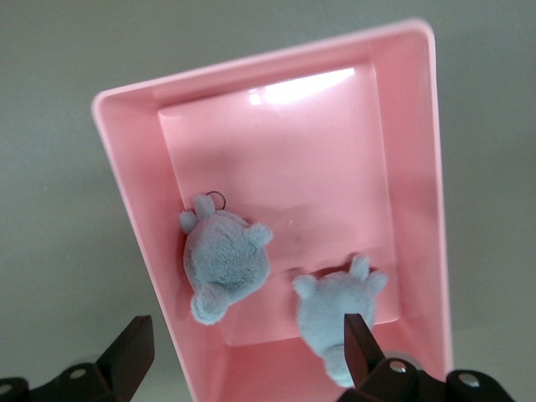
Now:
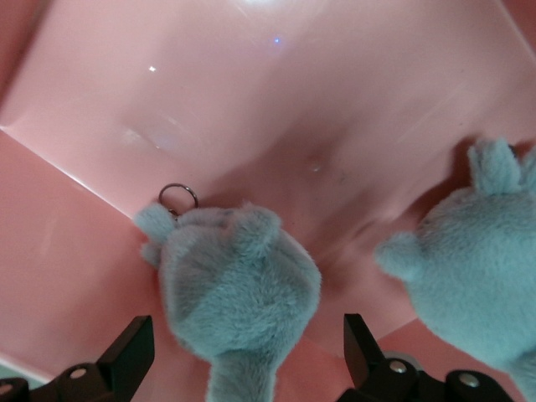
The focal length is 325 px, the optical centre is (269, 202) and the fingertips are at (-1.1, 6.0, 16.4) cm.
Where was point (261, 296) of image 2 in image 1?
[247, 264]
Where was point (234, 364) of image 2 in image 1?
[217, 288]
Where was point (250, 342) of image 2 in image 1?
[228, 283]
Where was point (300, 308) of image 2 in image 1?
[257, 280]
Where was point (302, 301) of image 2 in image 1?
[260, 278]
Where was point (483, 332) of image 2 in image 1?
[323, 330]
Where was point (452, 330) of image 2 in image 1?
[311, 327]
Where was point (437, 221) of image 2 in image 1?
[328, 278]
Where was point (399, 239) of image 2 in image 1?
[309, 277]
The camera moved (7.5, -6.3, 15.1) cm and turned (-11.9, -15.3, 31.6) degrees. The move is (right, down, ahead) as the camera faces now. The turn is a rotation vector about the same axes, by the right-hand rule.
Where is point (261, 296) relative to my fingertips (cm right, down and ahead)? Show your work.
Same point in image 1: (247, 264)
Lens distortion: small
Corrected for the turn = (247, 264) rotated by (11.9, 15.3, -31.6) degrees = (348, 178)
Shift in y = 178 - 296 = -118 px
Pixels from centre = 178 - 202 = -24 px
Depth = (focal length · move down - pixels from centre · move ahead) / shift = (325 · (-6.3) - (-24) · 15.1) / (-118) = (-2047.5 - (-362.4)) / (-118) = -1685.1 / (-118) = 14.3 cm
Right of the camera = (x - centre x) · depth / focal length = (261 - 269) · 14.3 / 325 = -0.4 cm
Down from the camera = (y - centre y) · depth / focal length = (296 - 202) · 14.3 / 325 = 4.1 cm
From the fingertips = (right, down, depth) - fingertips = (-0.4, 4.1, 14.3) - (-1.1, 6.0, 16.4) = (0.7, -1.9, -2.1) cm
If I closed now, would that point be between the fingertips? no
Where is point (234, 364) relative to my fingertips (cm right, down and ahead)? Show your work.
Same point in image 1: (217, 288)
Lens distortion: small
Corrected for the turn = (217, 288) rotated by (11.9, 15.3, -31.6) degrees = (334, 213)
Shift in y = 213 - 364 = -151 px
Pixels from centre = 213 - 202 = 11 px
Depth = (focal length · move down - pixels from centre · move ahead) / shift = (325 · (-6.3) - 11 · 15.1) / (-151) = (-2047.5 - 166.1) / (-151) = -2213.6 / (-151) = 14.7 cm
Right of the camera = (x - centre x) · depth / focal length = (234 - 269) · 14.7 / 325 = -1.6 cm
Down from the camera = (y - centre y) · depth / focal length = (364 - 202) · 14.7 / 325 = 7.3 cm
From the fingertips = (right, down, depth) - fingertips = (-1.6, 7.3, 14.7) - (-1.1, 6.0, 16.4) = (-0.5, 1.3, -1.7) cm
If I closed now, would that point be between the fingertips? maybe
